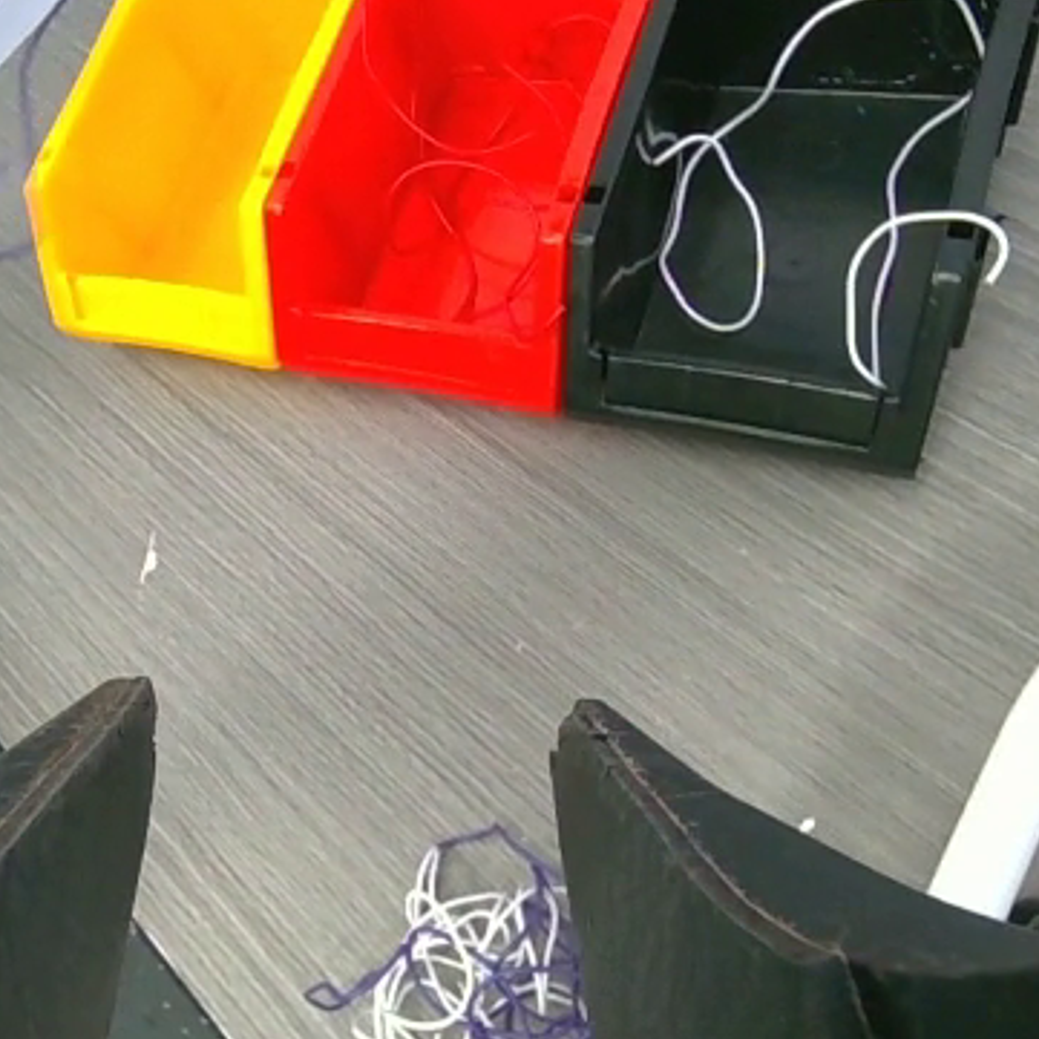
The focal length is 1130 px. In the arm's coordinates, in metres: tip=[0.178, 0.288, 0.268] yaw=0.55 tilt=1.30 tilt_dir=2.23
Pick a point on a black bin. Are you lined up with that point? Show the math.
Black bin: pixel (887, 64)
Going straight down, the gripper lands at: (638, 930)
Error right in the picture ≈ 0.124 m
Error up in the picture ≈ 0.302 m
Picture right, in the arm's axes = (cos(yaw), sin(yaw)) = (cos(0.55), sin(0.55)) = (0.853, 0.523)
Picture up, in the arm's axes = (-sin(yaw), cos(yaw)) = (-0.523, 0.853)
Move = error right × picture right + error up × picture up = 0.124 × (0.853, 0.523) + 0.302 × (-0.523, 0.853) = (-0.052, 0.322) m
Target = tip + move = (0.178, 0.288) + (-0.052, 0.322) = (0.126, 0.610) m
Length of the move = √((-0.052)² + 0.322²) = 0.326 m
Lined up (within 0.02 m)? 0.326 ≥ 0.02, so no
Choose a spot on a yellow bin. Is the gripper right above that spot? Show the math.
Yellow bin: pixel (165, 151)
Going straight down, the gripper lands at: (638, 930)
Error right in the picture ≈ -0.182 m
Error up in the picture ≈ 0.356 m
Picture right, in the arm's axes = (cos(yaw), sin(yaw)) = (cos(0.55), sin(0.55)) = (0.853, 0.523)
Picture up, in the arm's axes = (-sin(yaw), cos(yaw)) = (-0.523, 0.853)
Move = error right × picture right + error up × picture up = -0.182 × (0.853, 0.523) + 0.356 × (-0.523, 0.853) = (-0.341, 0.208) m
Target = tip + move = (0.178, 0.288) + (-0.341, 0.208) = (-0.163, 0.496) m
Length of the move = √((-0.341)² + 0.208²) = 0.399 m
Lined up (within 0.02 m)? 0.399 ≥ 0.02, so no
